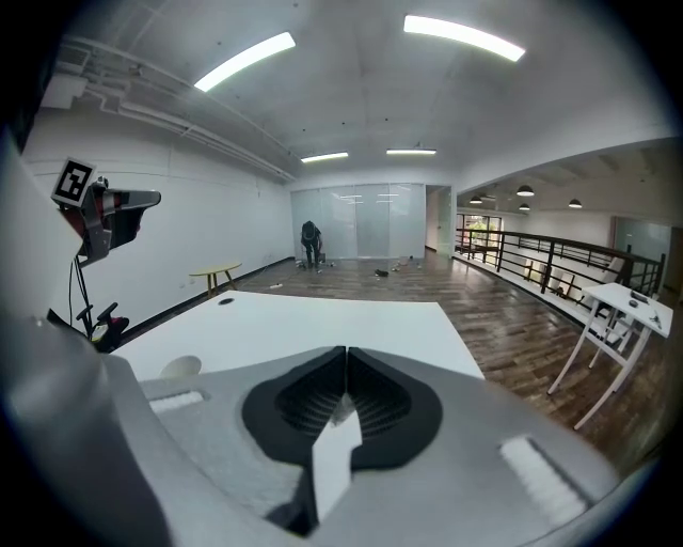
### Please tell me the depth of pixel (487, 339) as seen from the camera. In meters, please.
~1.137 meters

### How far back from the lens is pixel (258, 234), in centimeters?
~353.3 centimeters

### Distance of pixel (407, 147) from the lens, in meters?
~3.638 meters

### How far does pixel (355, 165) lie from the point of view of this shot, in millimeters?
~3969 millimeters

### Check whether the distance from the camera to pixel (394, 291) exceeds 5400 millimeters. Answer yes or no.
no

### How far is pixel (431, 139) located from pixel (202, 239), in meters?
~5.426 meters

